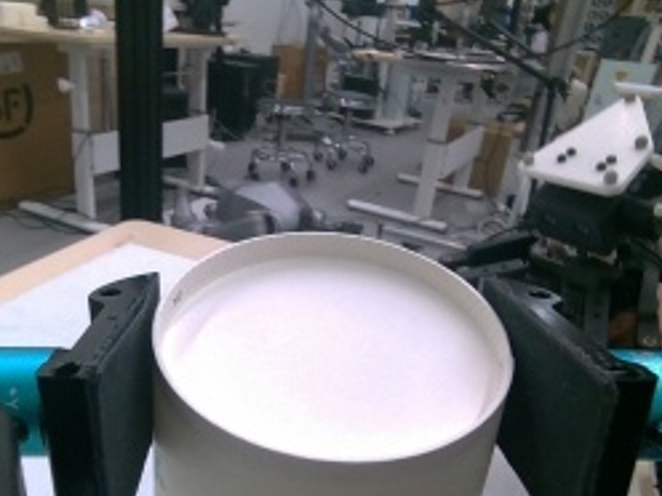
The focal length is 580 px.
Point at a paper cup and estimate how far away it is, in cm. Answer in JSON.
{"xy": [332, 348], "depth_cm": 9.2}
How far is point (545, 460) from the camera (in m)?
0.083
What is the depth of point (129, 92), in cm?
131.6
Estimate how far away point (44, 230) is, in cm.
227.9
